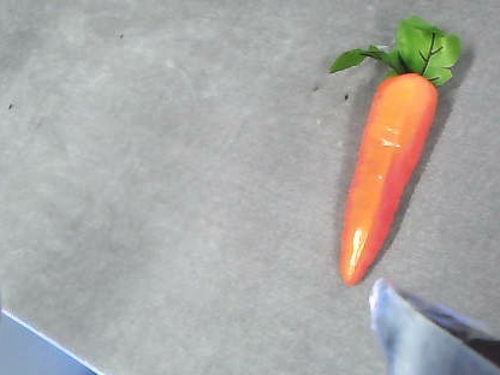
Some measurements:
Question: Does the carrot at column 426, row 53 lie on the left-hand or right-hand side of the gripper? Answer in a sentence.
Answer: To line up with the carrot at column 426, row 53, the gripper must shift right.

